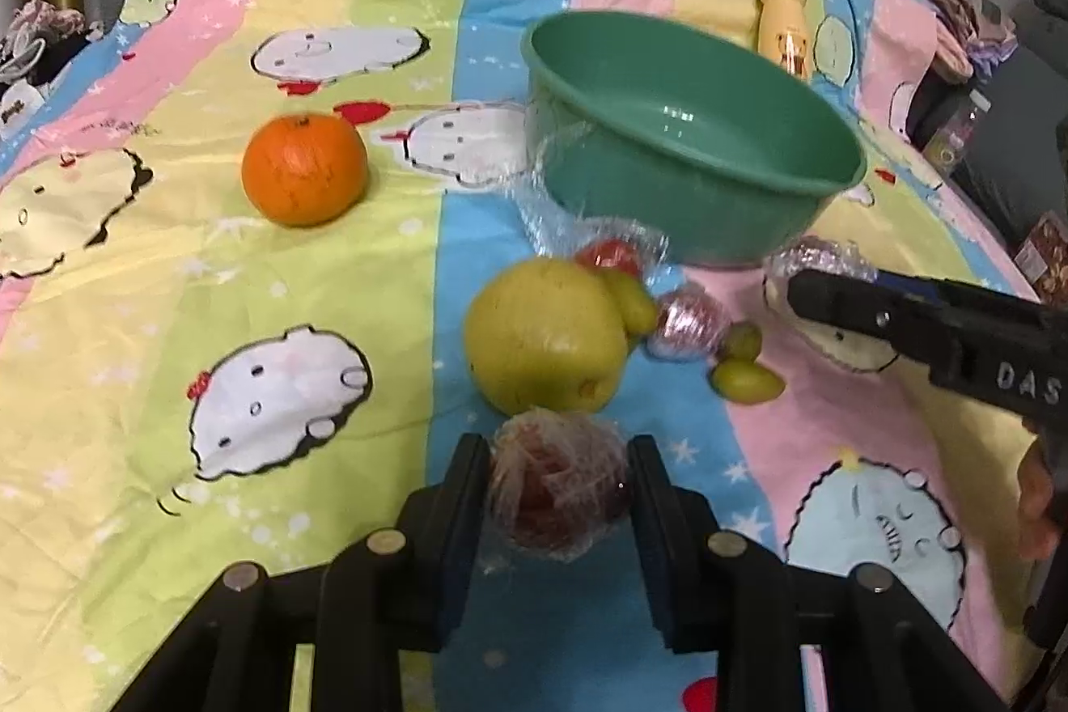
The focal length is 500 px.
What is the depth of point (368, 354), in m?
0.178
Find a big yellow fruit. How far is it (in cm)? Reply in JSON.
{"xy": [541, 330], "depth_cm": 14.8}
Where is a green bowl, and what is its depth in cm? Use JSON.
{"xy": [743, 151], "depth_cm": 33.6}
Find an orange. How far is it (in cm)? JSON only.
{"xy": [307, 162], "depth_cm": 19.4}
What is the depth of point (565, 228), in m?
0.214
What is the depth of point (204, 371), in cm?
15.6
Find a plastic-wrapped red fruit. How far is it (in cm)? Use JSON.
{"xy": [612, 253], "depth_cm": 20.2}
